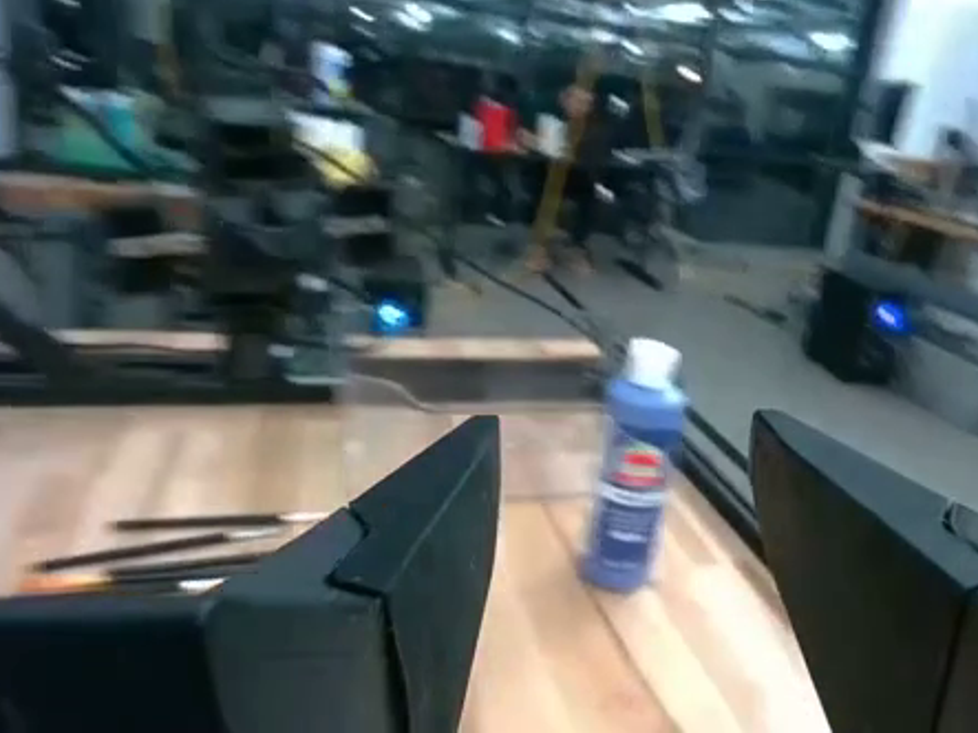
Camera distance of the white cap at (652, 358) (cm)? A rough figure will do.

43 cm

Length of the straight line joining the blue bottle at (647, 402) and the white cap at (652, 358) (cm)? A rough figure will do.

3 cm

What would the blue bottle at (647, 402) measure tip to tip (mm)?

164 mm

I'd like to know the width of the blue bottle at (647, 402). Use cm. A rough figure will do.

4 cm

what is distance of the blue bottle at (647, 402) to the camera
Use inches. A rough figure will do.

17 in

